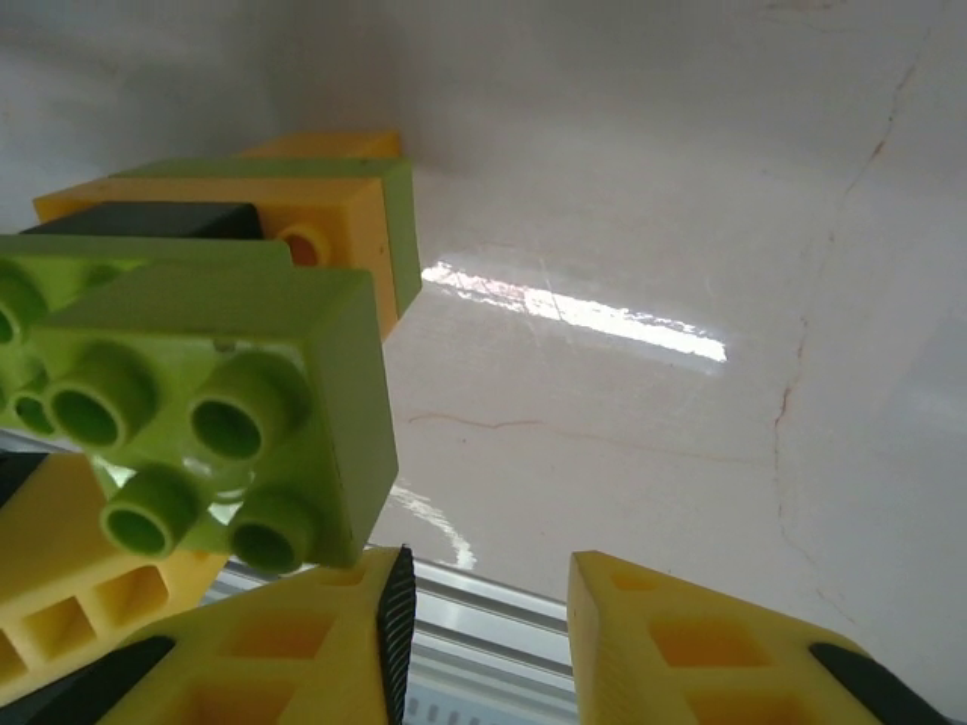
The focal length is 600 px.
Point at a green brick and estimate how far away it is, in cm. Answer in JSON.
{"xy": [227, 408], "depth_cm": 6.2}
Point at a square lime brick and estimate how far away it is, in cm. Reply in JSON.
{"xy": [49, 271], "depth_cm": 8.0}
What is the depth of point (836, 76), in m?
0.14
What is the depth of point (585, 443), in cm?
20.6
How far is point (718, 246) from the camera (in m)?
0.16
